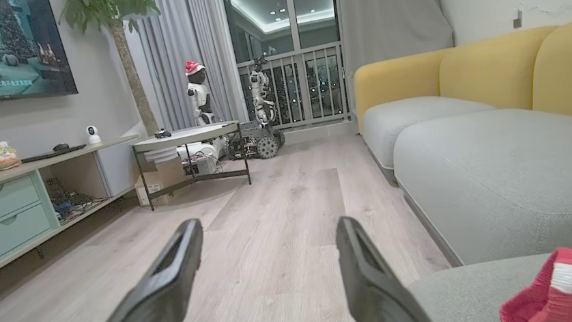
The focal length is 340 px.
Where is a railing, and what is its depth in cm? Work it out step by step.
Location: (305, 70)
Edges: (300, 51), (312, 123)
Size in pixels = √((312 − 300)² + (123 − 51)²) = 73 px
Real size ≈ 80.5 cm
Distance = focal length × real size / size in pixels = 340 × 80.5 / 73 = 374.9 cm
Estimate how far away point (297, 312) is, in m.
0.97
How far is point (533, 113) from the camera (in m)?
1.21
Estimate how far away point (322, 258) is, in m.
1.23
